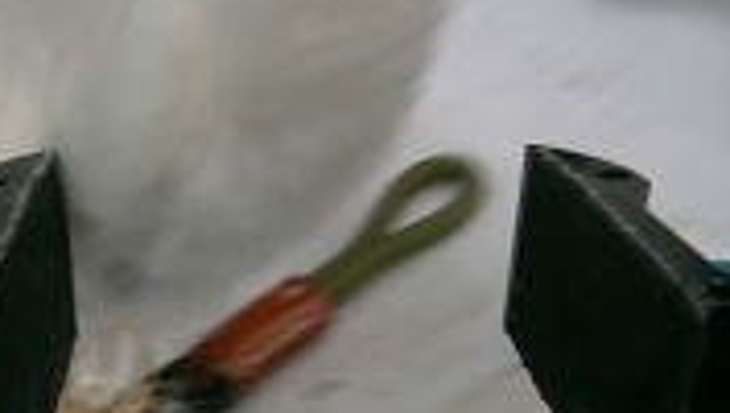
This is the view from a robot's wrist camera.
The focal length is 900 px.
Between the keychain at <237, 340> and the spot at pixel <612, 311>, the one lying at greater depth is the keychain at <237, 340>.
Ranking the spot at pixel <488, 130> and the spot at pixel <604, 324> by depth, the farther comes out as the spot at pixel <488, 130>.
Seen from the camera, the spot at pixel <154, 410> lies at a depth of 223 mm.
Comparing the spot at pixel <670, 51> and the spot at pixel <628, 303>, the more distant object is the spot at pixel <670, 51>.
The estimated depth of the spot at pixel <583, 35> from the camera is 324 mm.
